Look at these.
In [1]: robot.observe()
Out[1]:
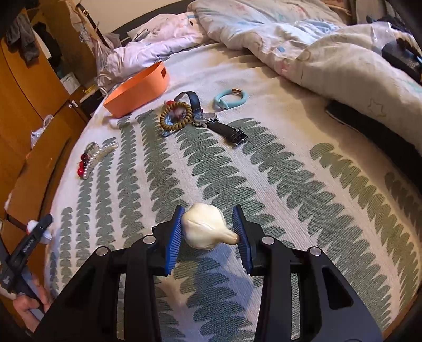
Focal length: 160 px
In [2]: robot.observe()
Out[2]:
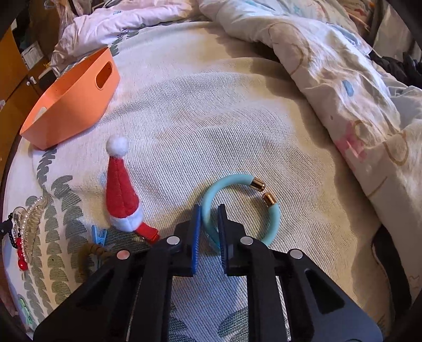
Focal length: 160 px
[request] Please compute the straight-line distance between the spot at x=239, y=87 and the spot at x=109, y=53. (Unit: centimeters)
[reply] 19.9
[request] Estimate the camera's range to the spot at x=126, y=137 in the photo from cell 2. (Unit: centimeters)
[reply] 16.1
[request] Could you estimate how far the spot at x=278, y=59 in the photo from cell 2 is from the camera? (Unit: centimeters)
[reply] 20.3
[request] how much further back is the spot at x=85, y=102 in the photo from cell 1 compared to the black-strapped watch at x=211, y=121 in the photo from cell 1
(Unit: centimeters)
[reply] 93.0
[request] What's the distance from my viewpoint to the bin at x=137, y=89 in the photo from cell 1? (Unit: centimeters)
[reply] 34.3
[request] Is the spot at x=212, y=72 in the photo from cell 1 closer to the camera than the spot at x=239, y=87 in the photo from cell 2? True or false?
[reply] False
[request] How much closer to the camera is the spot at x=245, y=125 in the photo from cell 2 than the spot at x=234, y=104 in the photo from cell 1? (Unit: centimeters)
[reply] 10.9
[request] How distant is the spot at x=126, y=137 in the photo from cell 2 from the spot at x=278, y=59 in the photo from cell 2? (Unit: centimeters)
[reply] 25.2
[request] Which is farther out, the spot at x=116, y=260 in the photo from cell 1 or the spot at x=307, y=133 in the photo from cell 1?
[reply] spot at x=307, y=133 in the photo from cell 1
